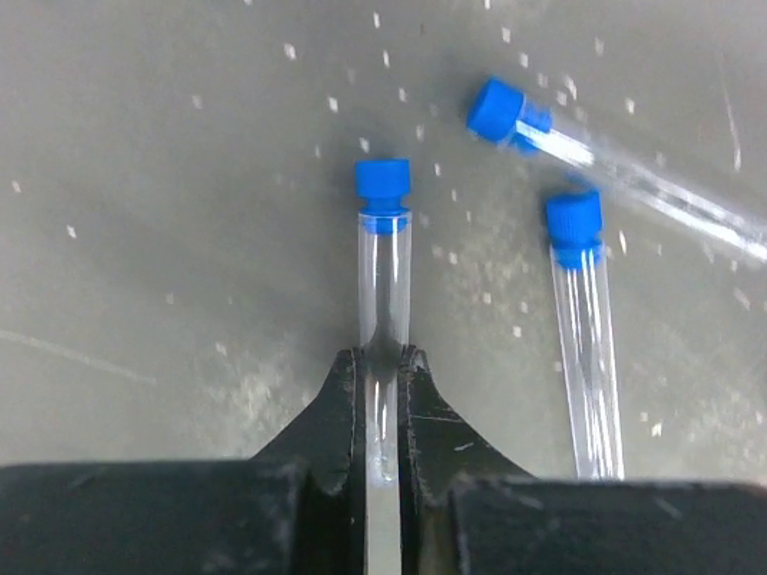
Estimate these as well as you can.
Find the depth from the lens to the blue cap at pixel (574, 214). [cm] ~13.1 cm
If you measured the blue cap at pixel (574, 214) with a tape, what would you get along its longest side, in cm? ~1.8 cm
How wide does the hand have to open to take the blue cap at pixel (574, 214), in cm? ~1.2 cm
